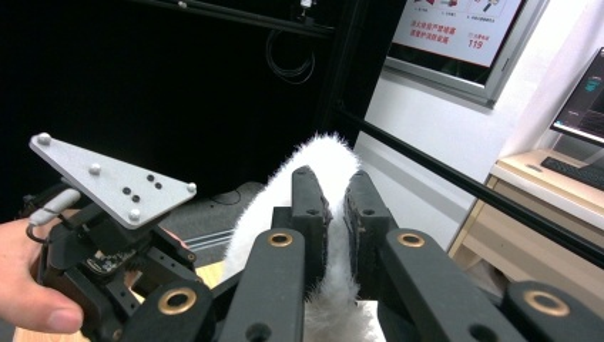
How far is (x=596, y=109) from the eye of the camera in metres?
1.242

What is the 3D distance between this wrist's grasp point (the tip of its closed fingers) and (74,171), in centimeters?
14.8

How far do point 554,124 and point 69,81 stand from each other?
1.947 meters

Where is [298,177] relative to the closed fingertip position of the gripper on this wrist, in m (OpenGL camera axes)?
(-0.010, 0.004, 0.000)

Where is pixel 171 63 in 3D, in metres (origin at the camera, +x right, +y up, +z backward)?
(-0.518, 0.429, -1.232)

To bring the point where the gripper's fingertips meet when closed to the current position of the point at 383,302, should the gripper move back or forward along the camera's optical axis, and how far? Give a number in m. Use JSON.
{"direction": "back", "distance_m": 0.036}

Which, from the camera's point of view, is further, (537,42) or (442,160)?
(442,160)

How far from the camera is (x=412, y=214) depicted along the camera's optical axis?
1544 millimetres

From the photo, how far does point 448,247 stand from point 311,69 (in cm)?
105.7

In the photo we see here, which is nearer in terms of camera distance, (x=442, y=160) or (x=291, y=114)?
(x=442, y=160)

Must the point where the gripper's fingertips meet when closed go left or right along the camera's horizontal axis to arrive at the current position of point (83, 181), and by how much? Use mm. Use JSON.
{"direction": "left", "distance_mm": 131}

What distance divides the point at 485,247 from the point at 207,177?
1.370 metres

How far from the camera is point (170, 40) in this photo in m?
1.182

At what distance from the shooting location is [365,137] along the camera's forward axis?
5.664 feet

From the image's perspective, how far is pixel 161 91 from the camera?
1.275 metres

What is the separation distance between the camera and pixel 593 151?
4.753ft

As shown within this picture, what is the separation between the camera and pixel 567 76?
119.0 centimetres

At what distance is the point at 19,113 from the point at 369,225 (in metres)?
1.377

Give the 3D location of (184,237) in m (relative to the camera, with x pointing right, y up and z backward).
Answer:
(-0.587, -0.335, -1.552)

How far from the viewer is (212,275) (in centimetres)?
59.1

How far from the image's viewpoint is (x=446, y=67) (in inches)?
50.52

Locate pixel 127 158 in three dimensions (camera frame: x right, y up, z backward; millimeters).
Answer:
(-759, 51, -1344)

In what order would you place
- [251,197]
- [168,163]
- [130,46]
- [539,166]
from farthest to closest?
[251,197] > [168,163] > [539,166] > [130,46]

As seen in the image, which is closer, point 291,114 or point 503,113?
point 503,113

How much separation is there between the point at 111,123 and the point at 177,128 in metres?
0.263

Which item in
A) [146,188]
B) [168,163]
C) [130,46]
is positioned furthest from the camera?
[168,163]

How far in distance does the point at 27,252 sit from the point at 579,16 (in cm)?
140.4
